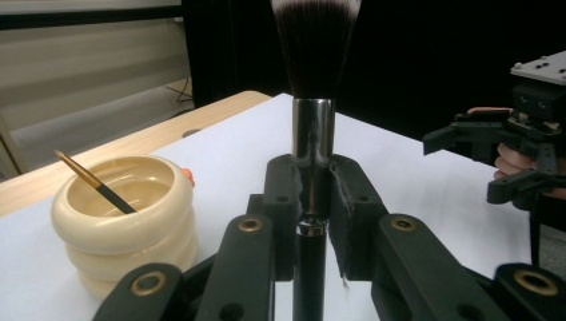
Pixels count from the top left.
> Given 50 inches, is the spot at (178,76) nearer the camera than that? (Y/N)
N.
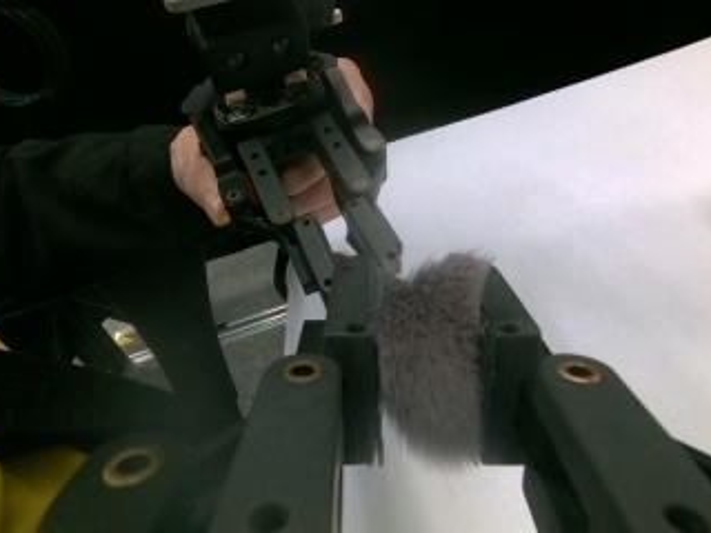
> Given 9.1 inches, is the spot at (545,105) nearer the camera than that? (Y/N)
N.
